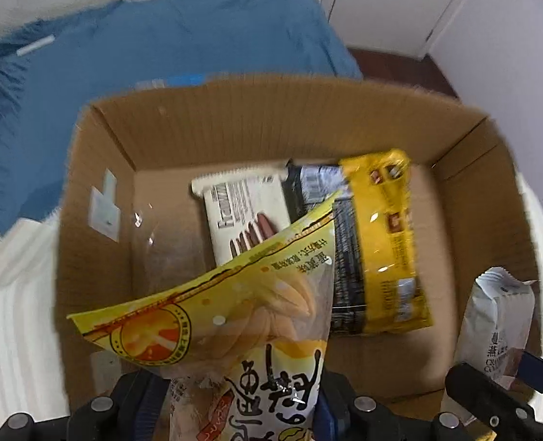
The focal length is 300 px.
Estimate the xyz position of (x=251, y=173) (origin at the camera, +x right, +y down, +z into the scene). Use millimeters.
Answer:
(-15, -38, 237)

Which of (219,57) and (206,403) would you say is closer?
(206,403)

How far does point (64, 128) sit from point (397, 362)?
88.1cm

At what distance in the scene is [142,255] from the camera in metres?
0.238

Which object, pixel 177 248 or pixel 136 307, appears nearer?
pixel 136 307

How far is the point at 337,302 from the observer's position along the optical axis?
214mm

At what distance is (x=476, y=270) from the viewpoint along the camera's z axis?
23.2 centimetres

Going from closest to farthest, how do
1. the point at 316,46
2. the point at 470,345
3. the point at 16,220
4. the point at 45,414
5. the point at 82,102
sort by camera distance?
the point at 470,345 → the point at 45,414 → the point at 16,220 → the point at 82,102 → the point at 316,46

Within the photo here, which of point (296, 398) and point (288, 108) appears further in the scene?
point (288, 108)

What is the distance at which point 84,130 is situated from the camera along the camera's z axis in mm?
165

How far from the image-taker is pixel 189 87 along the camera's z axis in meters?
0.176

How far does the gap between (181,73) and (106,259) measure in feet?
2.386

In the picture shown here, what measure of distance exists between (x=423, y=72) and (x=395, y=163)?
2.014 metres

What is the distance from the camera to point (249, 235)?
221 millimetres

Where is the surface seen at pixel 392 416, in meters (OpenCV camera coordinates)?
(0.036, 0.052, 0.064)

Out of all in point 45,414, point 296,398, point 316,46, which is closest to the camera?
point 296,398

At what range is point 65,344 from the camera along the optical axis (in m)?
0.123

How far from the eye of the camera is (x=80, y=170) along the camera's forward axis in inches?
6.42

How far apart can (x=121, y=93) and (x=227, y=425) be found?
19.8cm

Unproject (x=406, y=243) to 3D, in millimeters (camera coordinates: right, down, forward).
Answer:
(108, 15, 219)

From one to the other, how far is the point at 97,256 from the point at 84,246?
0.018 m

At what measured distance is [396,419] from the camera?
2.48 inches

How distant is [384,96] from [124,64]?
0.839m
